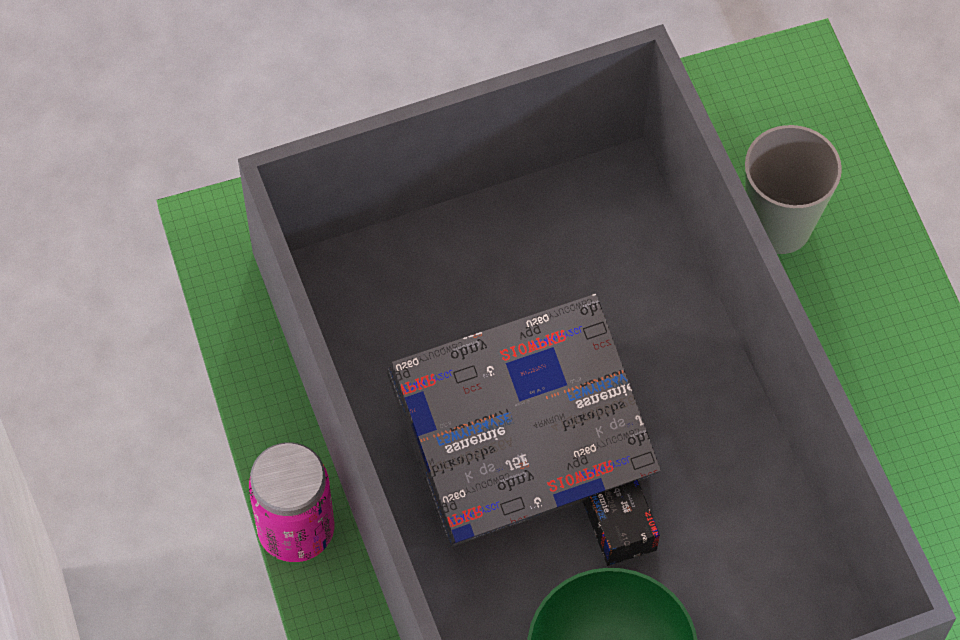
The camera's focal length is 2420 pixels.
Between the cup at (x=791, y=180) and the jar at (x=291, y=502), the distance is 2 feet.
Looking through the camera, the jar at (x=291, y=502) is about 7 feet away.
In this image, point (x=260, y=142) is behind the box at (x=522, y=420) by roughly 4 feet.
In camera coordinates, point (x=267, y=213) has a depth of 7 feet.
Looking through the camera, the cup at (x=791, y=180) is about 7 feet away.
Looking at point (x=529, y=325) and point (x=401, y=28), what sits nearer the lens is point (x=529, y=325).
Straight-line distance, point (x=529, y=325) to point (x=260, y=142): 4 feet.
